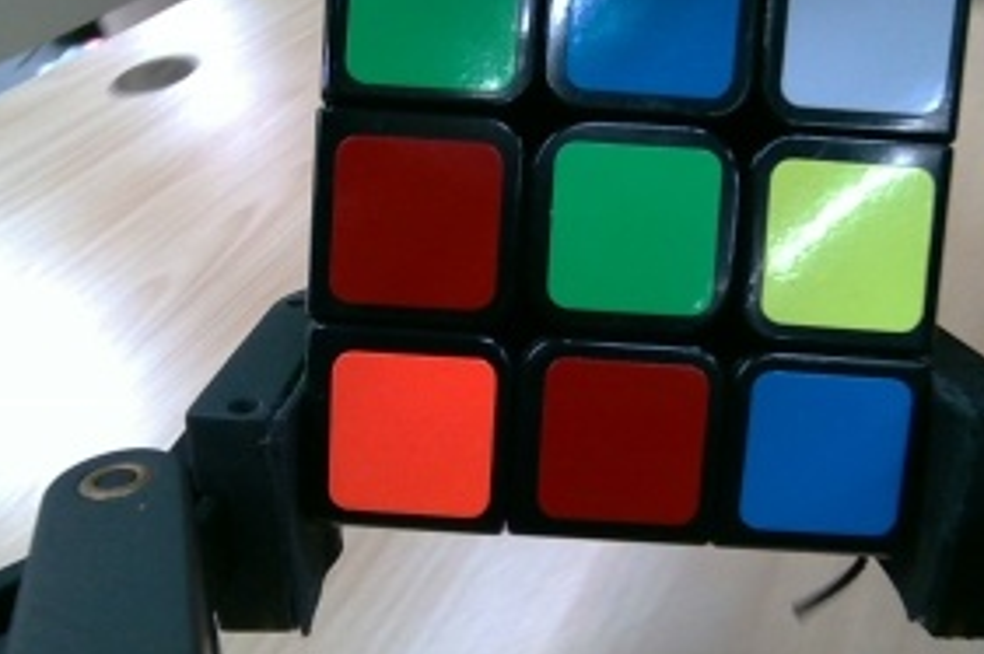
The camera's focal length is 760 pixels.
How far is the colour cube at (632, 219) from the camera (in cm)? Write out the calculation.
Real span ~ 6.3 cm
Edges: (317, 201), (939, 238)
Span in pixels = sqrt((939 - 317)**2 + (238 - 201)**2) = 623 px
Distance = focal length * real span / span in pixels = 760 * 6.3 / 623 = 7.7 cm
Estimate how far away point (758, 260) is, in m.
0.077
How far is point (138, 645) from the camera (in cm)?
5.2
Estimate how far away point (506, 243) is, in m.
0.078
